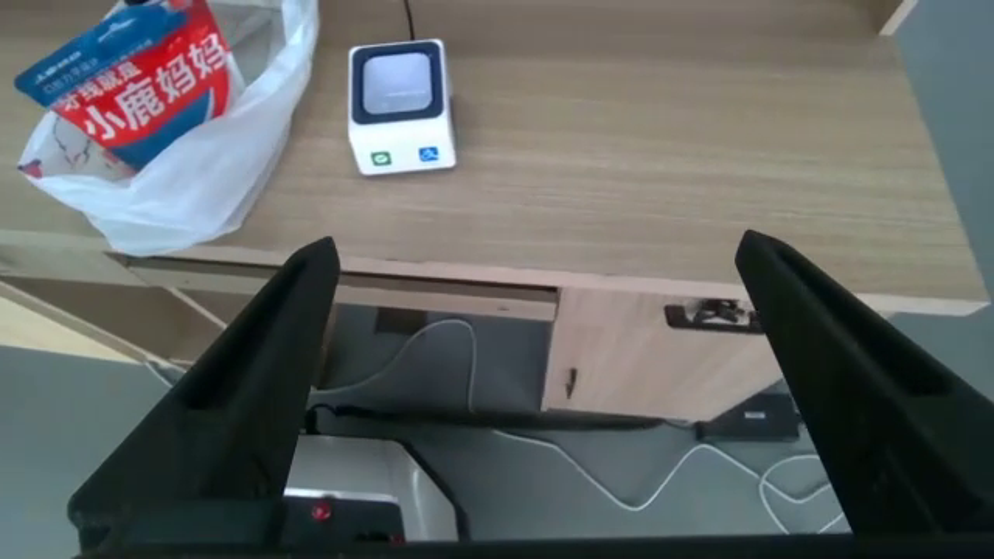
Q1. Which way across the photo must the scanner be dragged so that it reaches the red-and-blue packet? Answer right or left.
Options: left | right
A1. left

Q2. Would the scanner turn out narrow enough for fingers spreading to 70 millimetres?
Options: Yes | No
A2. No

